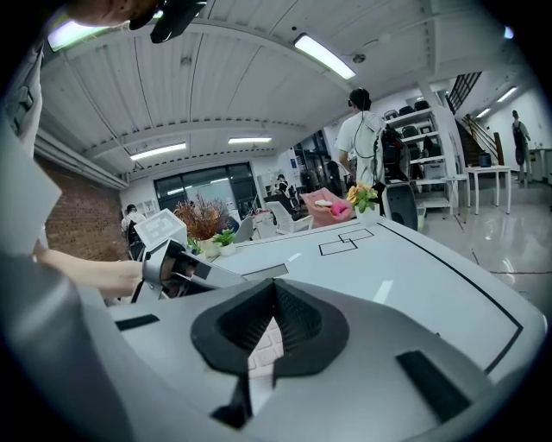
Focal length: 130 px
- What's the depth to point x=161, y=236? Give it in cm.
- 13.9 centimeters, roughly.
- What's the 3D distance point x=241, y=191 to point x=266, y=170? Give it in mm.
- Estimated: 1194 millimeters.
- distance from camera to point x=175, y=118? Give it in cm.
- It's 173.5 centimeters away.
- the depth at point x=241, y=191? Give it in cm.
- Somewhere near 453.1 centimeters.
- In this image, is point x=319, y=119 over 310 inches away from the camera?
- Nope.
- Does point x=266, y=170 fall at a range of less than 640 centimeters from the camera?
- Yep.
